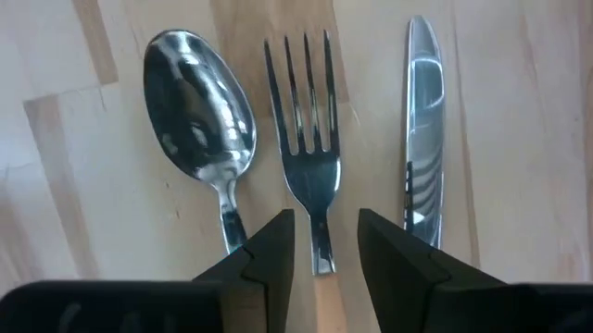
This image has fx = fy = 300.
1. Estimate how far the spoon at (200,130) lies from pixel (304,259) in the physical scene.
6.8 cm
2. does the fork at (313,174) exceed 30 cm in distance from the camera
No
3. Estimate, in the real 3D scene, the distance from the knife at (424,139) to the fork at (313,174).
4.6 cm
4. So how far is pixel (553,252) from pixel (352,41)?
12.0 cm
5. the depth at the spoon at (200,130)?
10.9 cm
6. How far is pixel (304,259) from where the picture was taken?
13.0 cm
